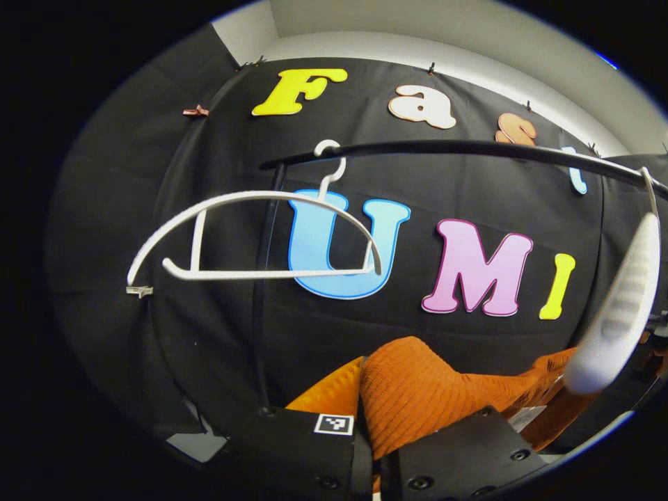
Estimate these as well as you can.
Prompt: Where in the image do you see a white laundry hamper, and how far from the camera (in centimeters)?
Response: not in view

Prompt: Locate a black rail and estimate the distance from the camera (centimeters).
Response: [488, 149], 14.6 centimetres

